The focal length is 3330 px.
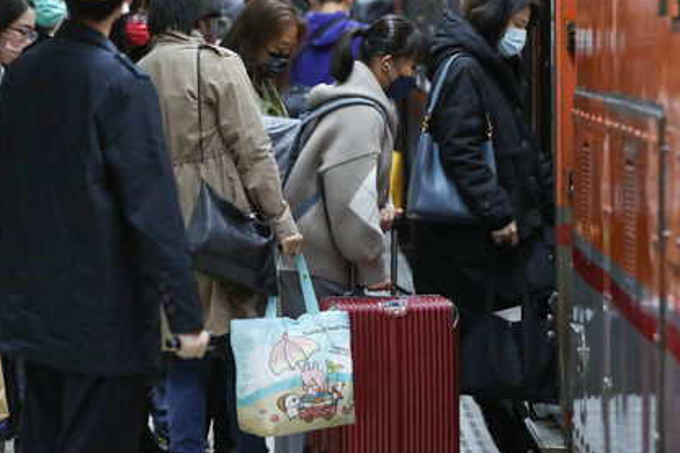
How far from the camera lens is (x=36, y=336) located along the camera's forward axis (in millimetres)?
8318

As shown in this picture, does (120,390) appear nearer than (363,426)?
Yes

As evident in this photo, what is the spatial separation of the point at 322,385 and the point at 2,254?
104 inches

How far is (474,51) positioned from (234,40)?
3.08 feet

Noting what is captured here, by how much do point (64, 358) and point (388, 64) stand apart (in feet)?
13.7

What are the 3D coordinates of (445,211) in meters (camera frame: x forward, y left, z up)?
(12.66, -0.40, 0.06)

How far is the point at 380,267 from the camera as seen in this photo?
477 inches

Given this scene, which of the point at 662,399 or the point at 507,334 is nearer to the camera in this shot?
the point at 662,399

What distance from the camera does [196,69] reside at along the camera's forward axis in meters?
11.2

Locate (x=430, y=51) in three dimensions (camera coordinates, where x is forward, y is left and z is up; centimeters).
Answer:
(1309, -36, 69)

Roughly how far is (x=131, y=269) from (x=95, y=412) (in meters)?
0.37

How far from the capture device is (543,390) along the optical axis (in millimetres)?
12487

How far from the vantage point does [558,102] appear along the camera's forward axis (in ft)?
37.8

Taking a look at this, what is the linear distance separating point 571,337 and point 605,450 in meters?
1.71

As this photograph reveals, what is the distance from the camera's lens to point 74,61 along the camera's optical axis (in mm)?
8273

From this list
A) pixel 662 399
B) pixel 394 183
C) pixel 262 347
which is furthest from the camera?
pixel 394 183

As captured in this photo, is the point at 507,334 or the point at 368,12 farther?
the point at 368,12

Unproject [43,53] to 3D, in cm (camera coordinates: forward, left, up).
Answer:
(840, 75, 44)

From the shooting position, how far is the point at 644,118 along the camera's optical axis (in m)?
7.92

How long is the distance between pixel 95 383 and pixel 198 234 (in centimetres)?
273

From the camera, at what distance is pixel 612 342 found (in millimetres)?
9087

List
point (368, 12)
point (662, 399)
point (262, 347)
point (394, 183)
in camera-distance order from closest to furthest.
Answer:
point (662, 399), point (262, 347), point (394, 183), point (368, 12)

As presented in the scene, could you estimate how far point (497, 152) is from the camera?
1280 cm
